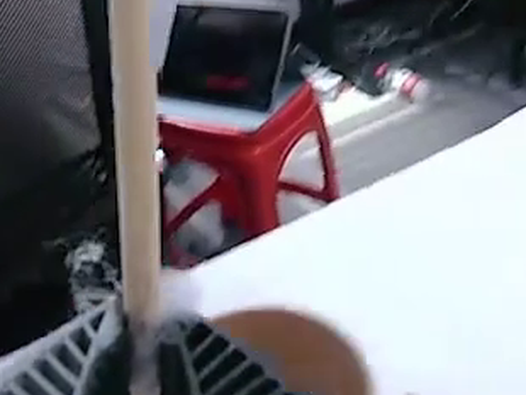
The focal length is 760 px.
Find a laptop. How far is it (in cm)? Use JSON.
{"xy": [228, 51], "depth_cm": 136.9}
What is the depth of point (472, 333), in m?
0.48
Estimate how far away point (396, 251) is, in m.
0.56
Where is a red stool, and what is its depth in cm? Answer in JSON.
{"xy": [246, 156], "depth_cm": 130.3}
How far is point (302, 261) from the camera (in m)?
0.56
